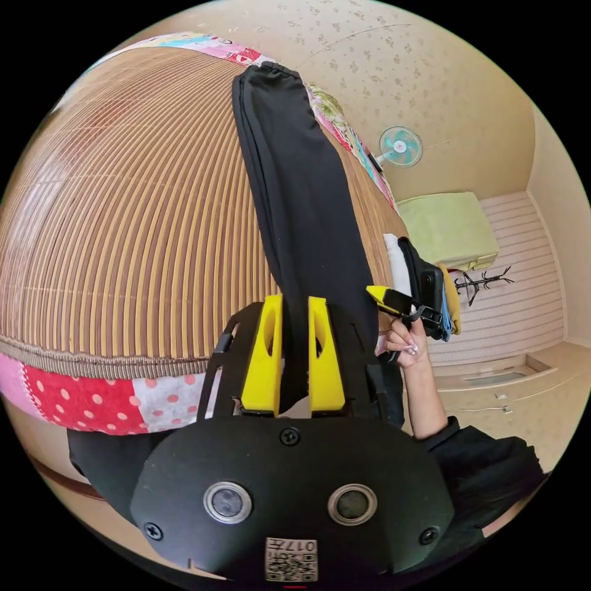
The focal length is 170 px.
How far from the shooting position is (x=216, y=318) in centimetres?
13.8

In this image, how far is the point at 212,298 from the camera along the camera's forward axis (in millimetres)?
139

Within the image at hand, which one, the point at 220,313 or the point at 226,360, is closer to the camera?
the point at 226,360

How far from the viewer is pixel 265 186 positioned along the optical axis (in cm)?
19.0

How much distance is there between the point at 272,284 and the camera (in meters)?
0.191

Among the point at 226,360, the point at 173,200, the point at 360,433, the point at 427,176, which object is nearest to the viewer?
the point at 360,433

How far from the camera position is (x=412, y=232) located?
1.980 meters

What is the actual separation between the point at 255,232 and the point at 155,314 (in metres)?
0.132

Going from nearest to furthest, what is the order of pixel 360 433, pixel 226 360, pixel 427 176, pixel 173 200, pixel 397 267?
pixel 360 433, pixel 226 360, pixel 173 200, pixel 397 267, pixel 427 176

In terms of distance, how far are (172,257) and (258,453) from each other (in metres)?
0.148

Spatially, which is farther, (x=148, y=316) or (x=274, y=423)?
(x=148, y=316)

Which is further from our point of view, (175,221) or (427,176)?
(427,176)

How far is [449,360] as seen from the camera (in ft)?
6.683

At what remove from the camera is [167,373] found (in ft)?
0.336

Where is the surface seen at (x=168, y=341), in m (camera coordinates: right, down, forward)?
(-0.098, 0.030, 0.108)

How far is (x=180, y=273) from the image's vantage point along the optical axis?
12.4 centimetres

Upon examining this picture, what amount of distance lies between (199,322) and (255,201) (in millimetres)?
153

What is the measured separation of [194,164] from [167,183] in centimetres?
4.6

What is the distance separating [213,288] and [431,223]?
273.0cm

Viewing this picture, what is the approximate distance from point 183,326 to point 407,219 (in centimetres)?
278.4

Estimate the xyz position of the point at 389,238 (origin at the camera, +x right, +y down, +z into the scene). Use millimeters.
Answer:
(397, -274, 665)

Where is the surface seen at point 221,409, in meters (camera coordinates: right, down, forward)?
(-0.030, 0.042, 0.056)

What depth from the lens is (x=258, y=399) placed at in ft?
0.204
